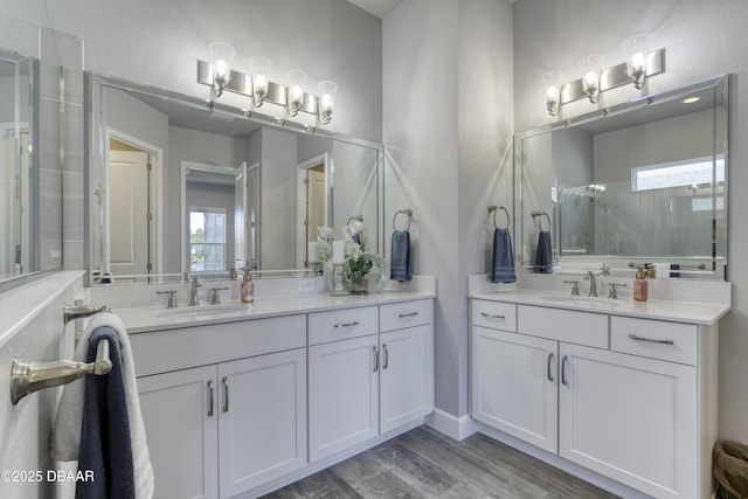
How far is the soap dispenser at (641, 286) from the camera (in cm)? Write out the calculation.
Endpoints: (640, 267), (640, 302)
Physical size ≈ 18.8 cm
Size in pixels = 302 - 267 = 35 px
Focal length ≈ 360 px
Distance from the camera = focal length · physical size / size in pixels = 360 · 18.8 / 35 = 193.4 cm
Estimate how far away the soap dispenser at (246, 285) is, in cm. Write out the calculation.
Endpoints: (247, 268), (247, 304)
Physical size ≈ 19.8 cm
Size in pixels = 304 - 268 = 36 px
Distance from the camera = focal length · physical size / size in pixels = 360 · 19.8 / 36 = 198.0 cm
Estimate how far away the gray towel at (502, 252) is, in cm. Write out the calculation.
Endpoints: (504, 228), (503, 283)
Physical size ≈ 36.6 cm
Size in pixels = √((504 - 503)² + (283 - 228)²) = 55 px
Distance from the camera = focal length · physical size / size in pixels = 360 · 36.6 / 55 = 239.6 cm
